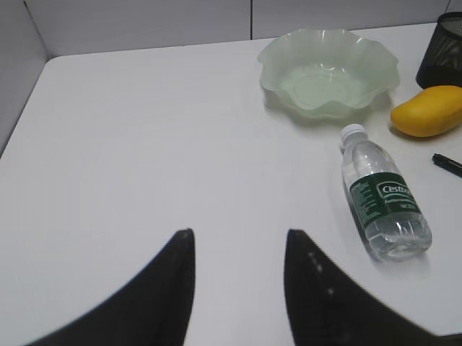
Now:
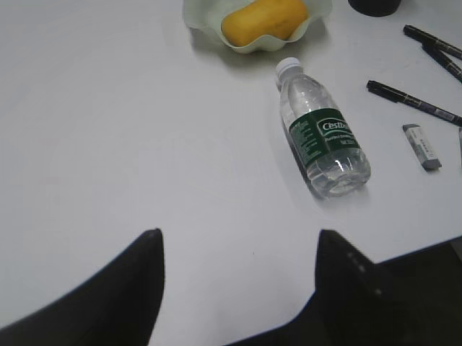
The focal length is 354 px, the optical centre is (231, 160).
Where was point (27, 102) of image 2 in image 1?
[118, 140]
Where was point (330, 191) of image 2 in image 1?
[389, 254]
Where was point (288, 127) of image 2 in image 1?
[349, 187]
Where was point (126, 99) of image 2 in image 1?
[201, 146]
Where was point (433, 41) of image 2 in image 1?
out of view
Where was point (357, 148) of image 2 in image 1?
[419, 213]
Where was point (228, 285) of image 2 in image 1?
[276, 332]
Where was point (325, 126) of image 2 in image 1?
[385, 189]
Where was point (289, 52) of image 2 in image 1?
[354, 119]
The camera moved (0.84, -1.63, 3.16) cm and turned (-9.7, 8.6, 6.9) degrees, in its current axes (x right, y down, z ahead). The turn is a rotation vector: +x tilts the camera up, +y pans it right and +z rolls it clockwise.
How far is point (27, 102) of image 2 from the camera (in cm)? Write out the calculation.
In image 1: (118, 140)
Lens distortion: small
With the camera's turn undone = (118, 140) rotated by (9.7, -8.6, -6.9) degrees = (47, 94)
Disparity in x = 47 − 27 = 20 px
Pixels from centre = 47 − 231 = -184 px
Depth = (focal length × move right − pixels from centre × move ahead) / disparity = (354 × 0.84 − (-184) × 3.16) / 20 = (297.36 − (-581.44)) / 20 = 878.8 / 20 = 43.9 cm
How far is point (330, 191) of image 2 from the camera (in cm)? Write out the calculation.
In image 1: (389, 254)
Lens distortion: small
With the camera's turn undone = (389, 254) rotated by (9.7, -8.6, -6.9) degrees = (332, 174)
Disparity in y = 174 − 191 = -17 px
Pixels from centre = 174 − 160 = 14 px
Depth = (focal length × move down − pixels from centre × move ahead) / disparity = (354 × (-1.63) − 14 × 3.16) / (-17) = (-577.02 − 44.24) / (-17) = -621.26 / (-17) = 36.5 cm
